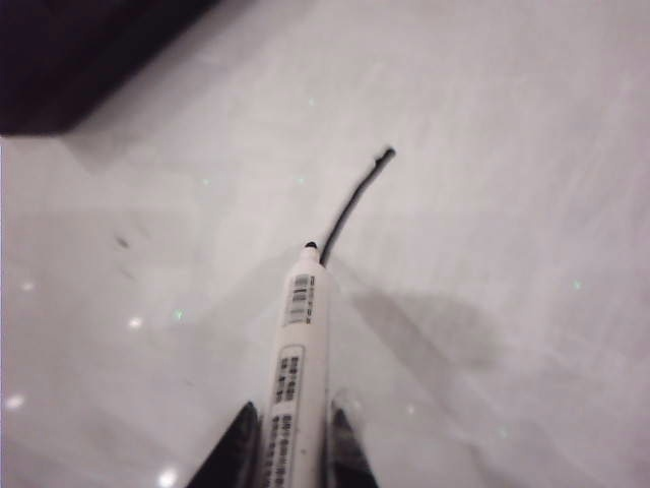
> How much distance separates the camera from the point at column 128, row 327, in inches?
Roughly 8.6 in from the viewpoint.
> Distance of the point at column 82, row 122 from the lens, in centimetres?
The camera is 19.3 cm from the point at column 82, row 122.
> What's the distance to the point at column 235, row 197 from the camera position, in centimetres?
Approximately 18.4 cm.
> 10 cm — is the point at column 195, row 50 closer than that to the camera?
no
